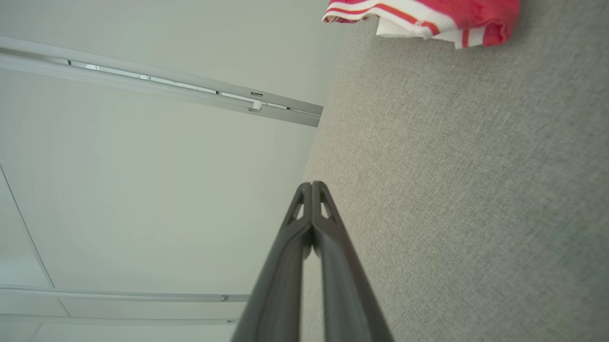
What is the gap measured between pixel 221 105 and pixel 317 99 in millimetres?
275

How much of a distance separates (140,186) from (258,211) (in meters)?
0.390

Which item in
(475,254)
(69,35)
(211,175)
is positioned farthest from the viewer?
(211,175)

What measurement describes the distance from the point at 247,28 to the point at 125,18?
276 millimetres

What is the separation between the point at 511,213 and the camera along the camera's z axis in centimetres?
12.3

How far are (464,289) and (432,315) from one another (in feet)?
0.107

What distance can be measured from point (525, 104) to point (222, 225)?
895mm

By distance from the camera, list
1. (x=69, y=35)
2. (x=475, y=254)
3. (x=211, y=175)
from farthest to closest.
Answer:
(x=211, y=175) → (x=69, y=35) → (x=475, y=254)

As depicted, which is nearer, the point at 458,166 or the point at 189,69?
the point at 458,166

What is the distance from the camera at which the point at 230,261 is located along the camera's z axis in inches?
38.25

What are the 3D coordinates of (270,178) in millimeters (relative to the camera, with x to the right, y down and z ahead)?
(-111, 32, 809)

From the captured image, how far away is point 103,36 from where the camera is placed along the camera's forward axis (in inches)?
20.78

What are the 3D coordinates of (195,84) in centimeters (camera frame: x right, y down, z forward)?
(-28.7, -22.6, 62.0)

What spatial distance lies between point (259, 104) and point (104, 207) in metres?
0.619

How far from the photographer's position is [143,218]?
0.799 metres

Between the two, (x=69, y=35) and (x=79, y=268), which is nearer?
(x=69, y=35)

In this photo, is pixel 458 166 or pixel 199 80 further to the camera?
pixel 199 80

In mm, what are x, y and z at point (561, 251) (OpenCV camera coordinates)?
(120, 38, 102)

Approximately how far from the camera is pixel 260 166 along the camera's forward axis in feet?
2.554

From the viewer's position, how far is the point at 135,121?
645 mm

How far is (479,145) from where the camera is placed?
0.144 meters

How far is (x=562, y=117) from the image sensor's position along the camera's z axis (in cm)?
10.8

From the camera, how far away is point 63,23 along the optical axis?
0.498 meters
